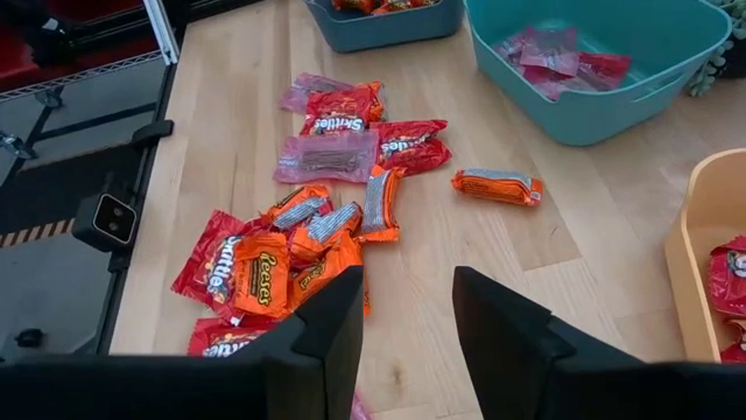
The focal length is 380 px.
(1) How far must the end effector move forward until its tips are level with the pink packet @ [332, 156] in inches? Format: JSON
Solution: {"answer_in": 12}
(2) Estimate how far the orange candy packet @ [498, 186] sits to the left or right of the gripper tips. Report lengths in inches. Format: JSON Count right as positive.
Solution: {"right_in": 4}
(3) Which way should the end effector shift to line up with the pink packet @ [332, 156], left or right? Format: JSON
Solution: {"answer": "left"}
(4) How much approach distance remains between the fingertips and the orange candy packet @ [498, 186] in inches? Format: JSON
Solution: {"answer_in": 8}
